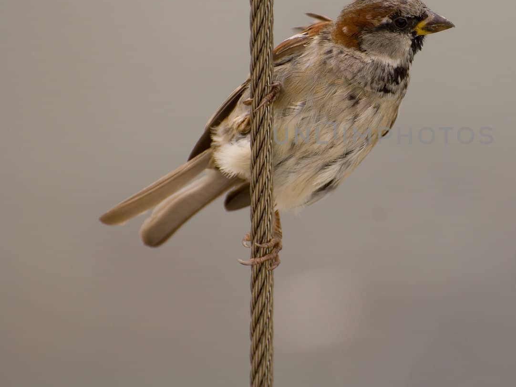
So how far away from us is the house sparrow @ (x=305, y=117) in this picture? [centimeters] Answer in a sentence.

The house sparrow @ (x=305, y=117) sits 36.3 cm from the camera.

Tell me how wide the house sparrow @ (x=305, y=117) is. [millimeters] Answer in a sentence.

The span of the house sparrow @ (x=305, y=117) from edge to edge is 53 mm.

